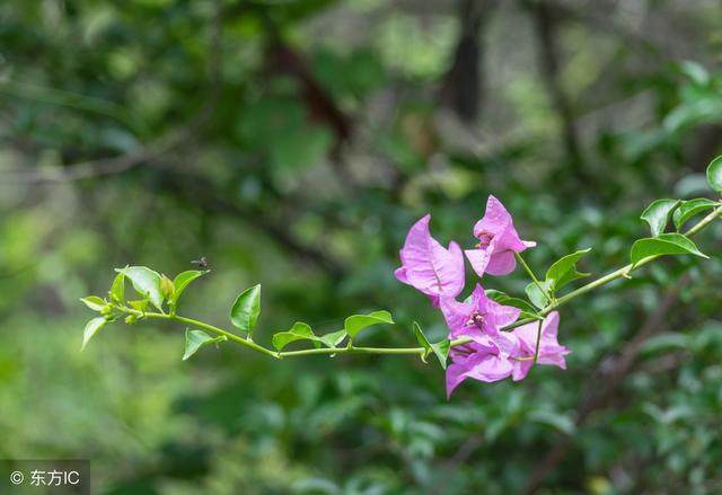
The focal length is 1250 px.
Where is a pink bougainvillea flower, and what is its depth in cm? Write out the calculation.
Pixel: (430, 264)
Edge pixels: (408, 230), (452, 297)
Span in pixels = sqrt((452 - 408)**2 + (297 - 230)**2) = 80 px
True span ~ 4.2 cm
Depth = focal length * true span / span in pixels = 1250 * 4.2 / 80 = 65.6 cm
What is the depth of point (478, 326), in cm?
64.5
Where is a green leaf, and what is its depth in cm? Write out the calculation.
Pixel: (663, 247)
Edge pixels: (631, 250), (695, 245)
Span in pixels = sqrt((695 - 631)**2 + (250 - 245)**2) = 64 px
True span ~ 3.3 cm
Depth = focal length * true span / span in pixels = 1250 * 3.3 / 64 = 64.5 cm
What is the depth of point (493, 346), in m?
0.639
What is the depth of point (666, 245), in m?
0.643
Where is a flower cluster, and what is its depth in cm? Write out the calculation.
Pixel: (480, 307)
Edge pixels: (428, 214), (522, 377)
Span in pixels = sqrt((522 - 428)**2 + (377 - 214)**2) = 188 px
True span ~ 9.8 cm
Depth = focal length * true span / span in pixels = 1250 * 9.8 / 188 = 65.2 cm
